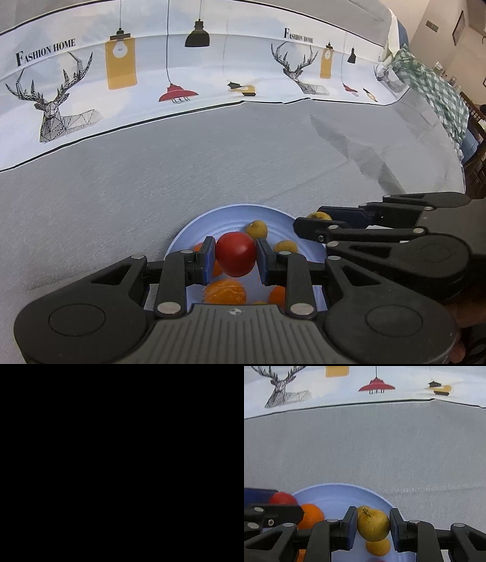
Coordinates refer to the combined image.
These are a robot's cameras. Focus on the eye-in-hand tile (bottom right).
Q: Range to the brownish-yellow round fruit at pixel (374, 525)? Reply in plain English.
A: Relative to the camera, the brownish-yellow round fruit at pixel (374, 525) sits at a depth of 0.129 m.
Q: Straight-line distance, pixel (296, 549) to the orange at pixel (312, 515)? Reply in plain English.
A: The Euclidean distance from pixel (296, 549) to the orange at pixel (312, 515) measures 0.152 m.
Q: Pixel (416, 464): how much farther than pixel (253, 551)? Reply in plain English.
A: The depth gap between pixel (253, 551) and the farther pixel (416, 464) is 0.237 m.
Q: Which is the more faraway one, pixel (437, 514) or pixel (460, 373)? Reply in plain English.
A: As for pixel (437, 514) and pixel (460, 373), the farther away is pixel (460, 373).
Q: What depth does the camera see the orange at pixel (312, 515) at? Reply in plain English.
A: From the lens, the orange at pixel (312, 515) is about 0.231 m away.
Q: Could you estimate how far pixel (420, 377) is from the camera? Reply in plain English.
A: Pixel (420, 377) has a depth from the camera of 0.447 m.
Q: Is pixel (482, 366) more in the foreground than pixel (296, 549)? (Y/N)
A: N
